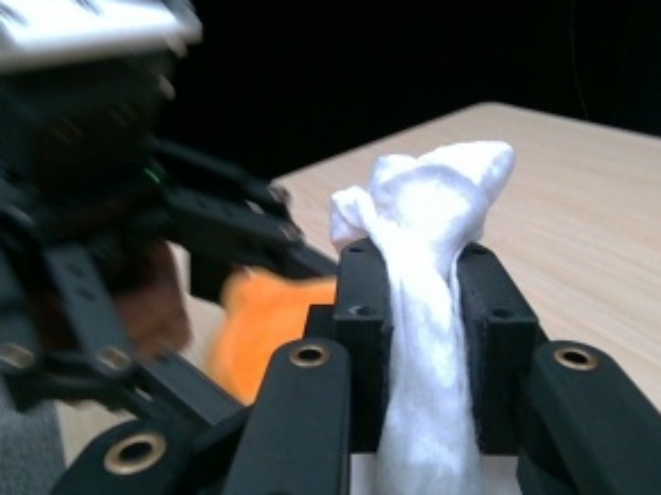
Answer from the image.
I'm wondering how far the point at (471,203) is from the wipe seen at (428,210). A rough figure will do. 9 millimetres.
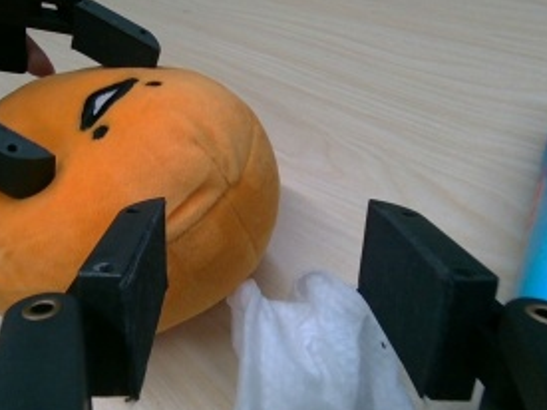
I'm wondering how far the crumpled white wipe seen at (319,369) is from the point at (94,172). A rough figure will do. 96 millimetres.
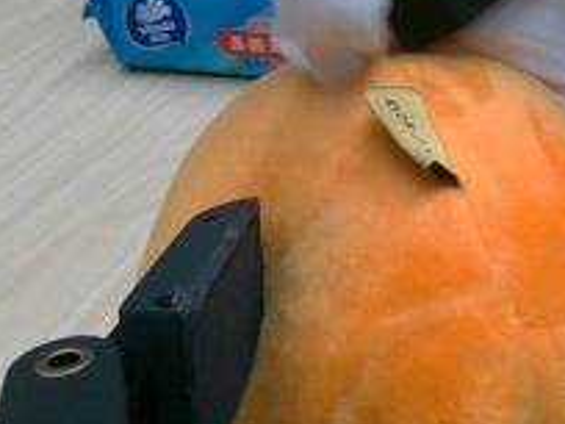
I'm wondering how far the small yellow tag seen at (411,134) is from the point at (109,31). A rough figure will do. 277 millimetres.
